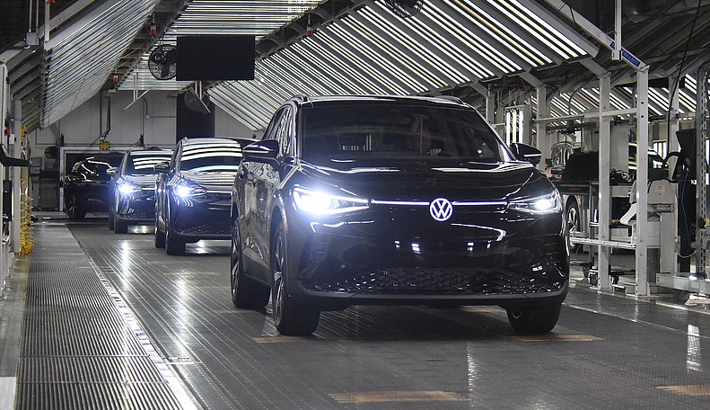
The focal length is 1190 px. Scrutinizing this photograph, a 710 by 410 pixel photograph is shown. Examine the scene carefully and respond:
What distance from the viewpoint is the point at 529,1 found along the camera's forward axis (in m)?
14.2

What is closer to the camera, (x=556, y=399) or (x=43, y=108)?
(x=556, y=399)

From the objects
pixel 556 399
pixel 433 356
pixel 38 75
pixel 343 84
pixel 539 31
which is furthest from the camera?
pixel 343 84

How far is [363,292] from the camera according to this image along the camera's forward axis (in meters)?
7.36

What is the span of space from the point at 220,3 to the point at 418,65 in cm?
412

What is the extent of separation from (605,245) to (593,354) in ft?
16.5

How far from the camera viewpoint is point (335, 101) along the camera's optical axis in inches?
348

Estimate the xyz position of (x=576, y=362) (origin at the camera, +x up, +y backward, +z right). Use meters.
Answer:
(-0.92, -6.94, 1.30)

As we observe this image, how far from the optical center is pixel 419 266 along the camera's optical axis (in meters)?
7.34

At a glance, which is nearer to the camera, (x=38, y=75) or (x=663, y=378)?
(x=663, y=378)

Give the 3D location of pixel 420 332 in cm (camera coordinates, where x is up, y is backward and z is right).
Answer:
(-89, -830, 46)

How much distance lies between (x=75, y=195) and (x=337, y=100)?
22.9 m

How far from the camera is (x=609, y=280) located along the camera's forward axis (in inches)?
489

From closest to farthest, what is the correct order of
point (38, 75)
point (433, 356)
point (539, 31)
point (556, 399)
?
point (556, 399), point (433, 356), point (539, 31), point (38, 75)

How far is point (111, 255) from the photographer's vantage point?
54.0 ft

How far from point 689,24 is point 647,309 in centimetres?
706

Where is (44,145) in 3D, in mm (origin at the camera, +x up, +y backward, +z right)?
(2363, -47016, -12297)

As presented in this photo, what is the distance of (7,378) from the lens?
624 centimetres

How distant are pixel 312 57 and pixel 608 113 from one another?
46.2 feet

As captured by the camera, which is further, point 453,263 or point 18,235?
point 18,235

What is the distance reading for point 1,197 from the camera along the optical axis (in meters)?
9.90

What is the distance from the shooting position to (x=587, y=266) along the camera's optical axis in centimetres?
1402

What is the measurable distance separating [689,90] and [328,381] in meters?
15.8
